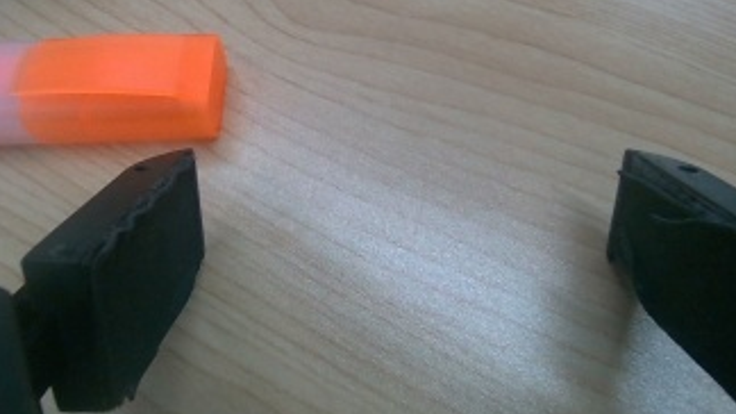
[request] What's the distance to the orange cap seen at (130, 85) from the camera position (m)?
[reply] 0.103m
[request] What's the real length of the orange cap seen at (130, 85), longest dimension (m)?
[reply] 0.042m
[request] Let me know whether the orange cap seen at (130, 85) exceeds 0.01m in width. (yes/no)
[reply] yes
